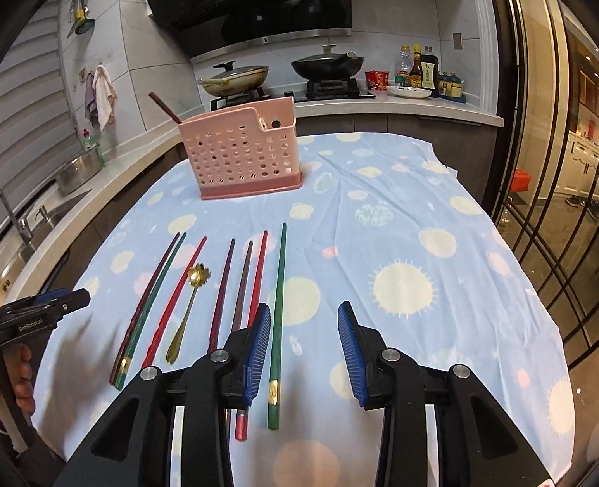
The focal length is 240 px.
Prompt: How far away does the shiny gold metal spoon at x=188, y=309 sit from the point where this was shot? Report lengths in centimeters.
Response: 22.9 centimeters.

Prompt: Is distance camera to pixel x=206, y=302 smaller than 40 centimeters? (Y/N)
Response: Y.

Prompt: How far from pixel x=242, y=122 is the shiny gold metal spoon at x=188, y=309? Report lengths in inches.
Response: 10.3 inches.

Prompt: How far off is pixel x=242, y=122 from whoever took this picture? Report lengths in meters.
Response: 0.312 meters.

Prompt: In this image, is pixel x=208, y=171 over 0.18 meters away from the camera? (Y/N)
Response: Y.

